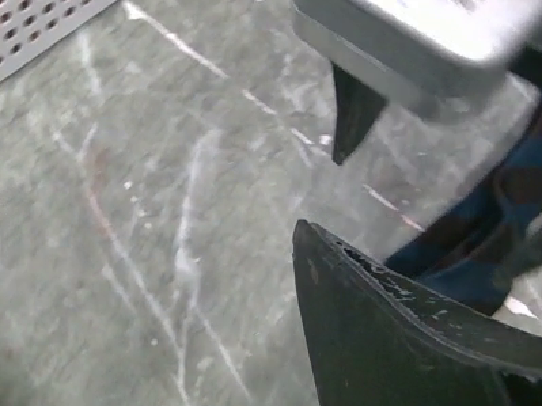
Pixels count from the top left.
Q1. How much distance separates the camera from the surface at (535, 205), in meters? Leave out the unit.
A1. 0.378

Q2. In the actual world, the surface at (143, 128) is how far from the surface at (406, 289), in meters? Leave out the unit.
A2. 0.290

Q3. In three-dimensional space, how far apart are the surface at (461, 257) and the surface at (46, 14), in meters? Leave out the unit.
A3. 0.289

